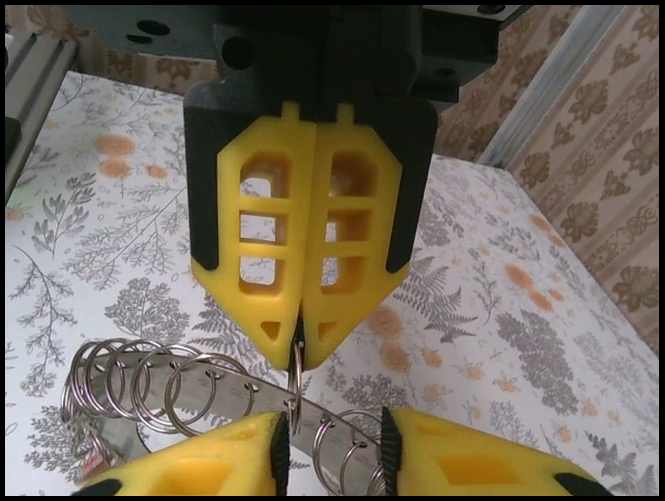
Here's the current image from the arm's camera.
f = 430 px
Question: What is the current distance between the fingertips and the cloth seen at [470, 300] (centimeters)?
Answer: 40.9 centimeters

